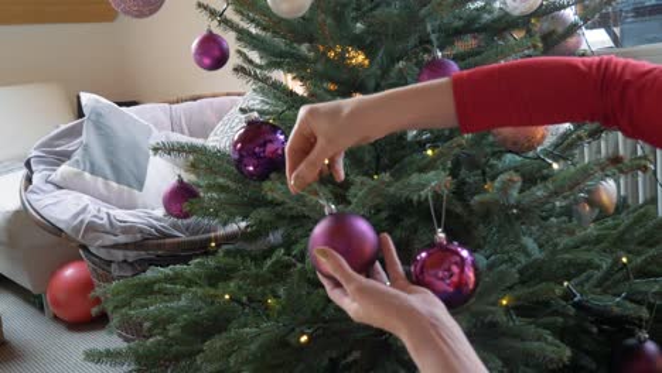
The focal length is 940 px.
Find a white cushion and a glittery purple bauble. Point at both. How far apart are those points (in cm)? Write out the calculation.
White cushion: at (116, 158), depth ≈ 269.8 cm
Glittery purple bauble: at (345, 240), depth ≈ 112.4 cm
Difference across the image ≈ 64.7 cm
Depth difference = 269.8 - 112.4 = 157.4 cm
Distance = √(difference across the image² + depth difference²) = √(64.7² + 157.4²) = 170.2 cm
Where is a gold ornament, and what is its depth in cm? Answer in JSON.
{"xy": [521, 137], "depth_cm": 142.9}
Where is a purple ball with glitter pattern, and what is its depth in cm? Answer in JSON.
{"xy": [447, 273], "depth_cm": 117.2}
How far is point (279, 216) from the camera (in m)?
1.559
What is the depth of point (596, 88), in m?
1.142
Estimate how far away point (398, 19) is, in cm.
145.0
